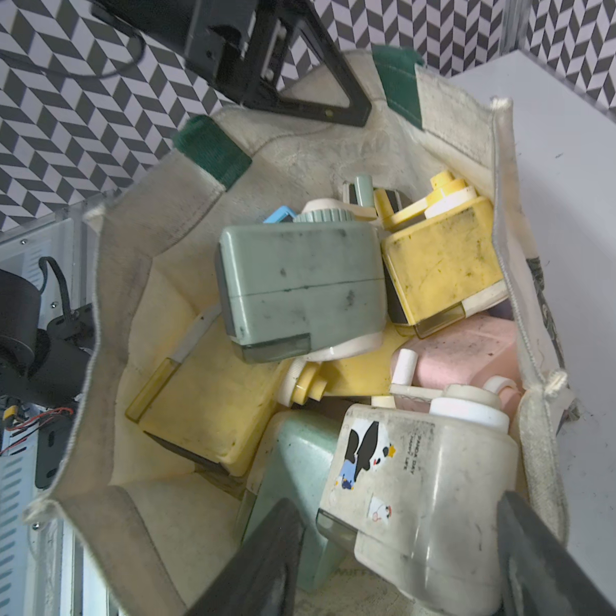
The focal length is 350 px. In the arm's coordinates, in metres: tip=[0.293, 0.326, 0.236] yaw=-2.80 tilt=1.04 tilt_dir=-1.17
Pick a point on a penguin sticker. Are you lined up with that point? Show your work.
Penguin sticker: at (361, 453)
Where the gripper would land if it went straight down: (381, 524)
Error right in the picture: about -0.008 m
Error up in the picture: about 0.025 m
Picture right, in the arm's axes = (cos(yaw), sin(yaw)) = (cos(-2.80), sin(-2.80)) = (-0.942, -0.335)
Picture up, in the arm's axes = (-sin(yaw), cos(yaw)) = (0.335, -0.942)
Move = error right * picture right + error up * picture up = -0.008 * (-0.942, -0.335) + 0.025 * (0.335, -0.942) = (0.016, -0.021) m
Target = tip + move = (0.293, 0.326) + (0.016, -0.021) = (0.309, 0.305) m
Length of the move = sqrt(0.016^2 + (-0.021)^2) = 0.026 m
Lined up (within 0.02 m)? 0.026 >= 0.02, so no
